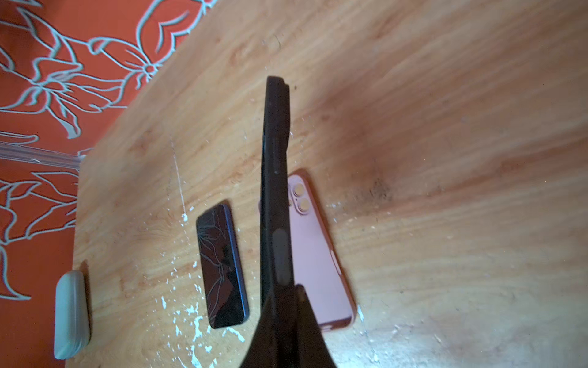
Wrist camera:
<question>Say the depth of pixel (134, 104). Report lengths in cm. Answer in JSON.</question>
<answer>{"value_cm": 54.9}</answer>
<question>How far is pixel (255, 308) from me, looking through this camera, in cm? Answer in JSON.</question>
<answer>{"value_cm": 25.6}</answer>
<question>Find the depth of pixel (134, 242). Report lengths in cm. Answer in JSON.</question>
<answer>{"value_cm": 43.8}</answer>
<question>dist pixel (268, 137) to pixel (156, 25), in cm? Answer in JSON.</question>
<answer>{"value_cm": 53.4}</answer>
